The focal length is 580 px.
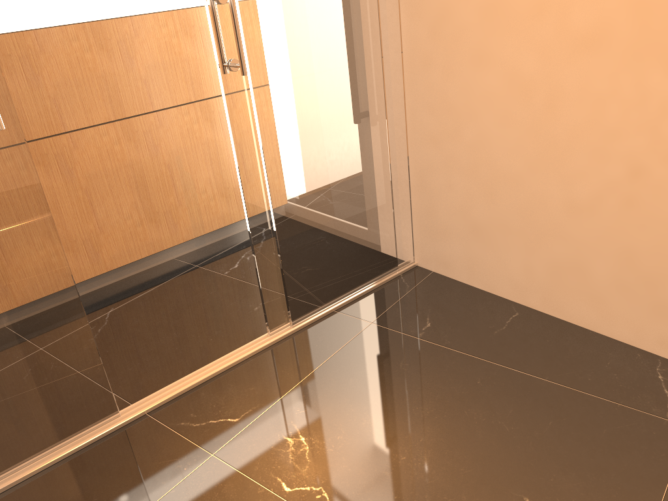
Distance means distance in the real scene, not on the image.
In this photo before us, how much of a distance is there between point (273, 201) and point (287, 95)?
17.8 inches

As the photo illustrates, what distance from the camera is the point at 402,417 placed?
85.7 inches

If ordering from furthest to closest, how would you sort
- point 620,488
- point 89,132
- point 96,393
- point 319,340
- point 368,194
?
point 89,132 → point 368,194 → point 319,340 → point 96,393 → point 620,488

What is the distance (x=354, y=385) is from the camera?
2.37 m

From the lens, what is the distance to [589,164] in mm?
2268

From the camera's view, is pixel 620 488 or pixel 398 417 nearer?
pixel 620 488

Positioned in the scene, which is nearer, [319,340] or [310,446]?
[310,446]

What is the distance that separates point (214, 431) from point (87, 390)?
51 centimetres

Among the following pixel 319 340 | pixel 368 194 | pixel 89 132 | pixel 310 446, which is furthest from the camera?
pixel 89 132

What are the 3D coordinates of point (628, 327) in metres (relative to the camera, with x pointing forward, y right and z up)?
(2.39, 1.22, -0.32)

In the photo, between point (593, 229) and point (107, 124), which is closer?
point (593, 229)

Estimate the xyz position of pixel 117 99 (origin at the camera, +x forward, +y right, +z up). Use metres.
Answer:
(3.18, -1.19, 0.83)

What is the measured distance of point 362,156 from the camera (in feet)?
9.14

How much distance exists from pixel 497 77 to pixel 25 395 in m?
2.22

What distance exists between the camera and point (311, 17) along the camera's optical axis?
2394 mm

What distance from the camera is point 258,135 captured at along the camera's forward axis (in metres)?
2.39

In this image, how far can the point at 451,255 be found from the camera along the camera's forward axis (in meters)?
3.03

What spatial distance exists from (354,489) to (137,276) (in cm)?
216

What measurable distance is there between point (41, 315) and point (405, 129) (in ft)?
6.09

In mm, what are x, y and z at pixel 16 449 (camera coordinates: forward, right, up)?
(2097, -1150, -722)

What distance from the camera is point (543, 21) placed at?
2204mm

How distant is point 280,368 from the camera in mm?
2535

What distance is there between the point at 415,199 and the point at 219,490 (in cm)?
177
